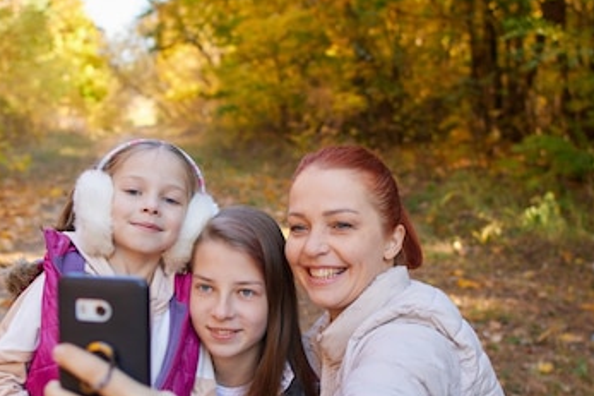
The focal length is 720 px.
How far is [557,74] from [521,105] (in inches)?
60.7

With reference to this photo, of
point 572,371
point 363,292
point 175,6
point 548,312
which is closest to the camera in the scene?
point 363,292

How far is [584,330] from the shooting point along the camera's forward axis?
5986 millimetres

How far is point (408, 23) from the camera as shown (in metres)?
13.1

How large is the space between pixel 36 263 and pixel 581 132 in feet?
29.7

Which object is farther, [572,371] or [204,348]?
[572,371]

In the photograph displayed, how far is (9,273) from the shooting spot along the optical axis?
2.24m

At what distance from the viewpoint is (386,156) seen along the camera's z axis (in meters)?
14.1

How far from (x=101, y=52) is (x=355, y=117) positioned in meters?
24.2

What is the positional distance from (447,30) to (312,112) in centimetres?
377

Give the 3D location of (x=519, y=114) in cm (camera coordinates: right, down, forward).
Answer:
(364, -137, 1214)

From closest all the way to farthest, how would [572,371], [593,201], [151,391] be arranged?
[151,391]
[572,371]
[593,201]

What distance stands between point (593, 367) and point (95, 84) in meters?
30.9

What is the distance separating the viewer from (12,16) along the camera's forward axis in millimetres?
13101

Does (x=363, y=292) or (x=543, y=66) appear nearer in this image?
(x=363, y=292)

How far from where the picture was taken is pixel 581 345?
5.68m

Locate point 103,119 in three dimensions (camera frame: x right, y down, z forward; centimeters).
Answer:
(-1004, -407, 3699)

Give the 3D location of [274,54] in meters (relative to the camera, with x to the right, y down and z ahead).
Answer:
(-0.46, -2.86, 14.50)

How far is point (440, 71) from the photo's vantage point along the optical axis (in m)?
13.5

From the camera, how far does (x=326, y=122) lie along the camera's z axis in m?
15.2

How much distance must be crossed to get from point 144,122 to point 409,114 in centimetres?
4084

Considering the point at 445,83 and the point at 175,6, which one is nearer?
the point at 445,83

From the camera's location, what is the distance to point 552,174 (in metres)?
9.90
